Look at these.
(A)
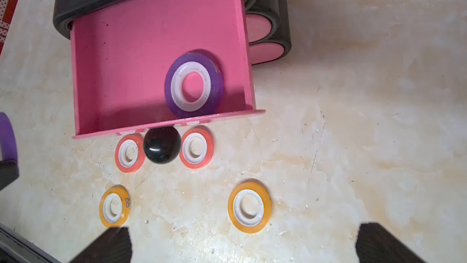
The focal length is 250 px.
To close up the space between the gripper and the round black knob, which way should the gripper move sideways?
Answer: left
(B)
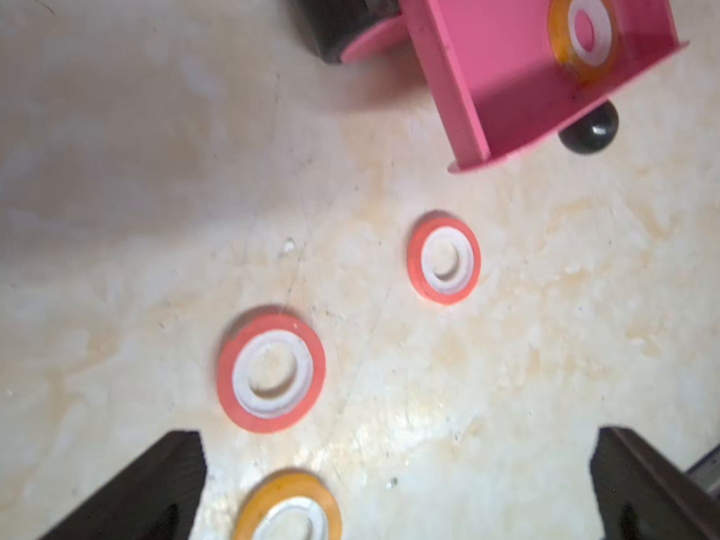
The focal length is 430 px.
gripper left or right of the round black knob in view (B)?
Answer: left
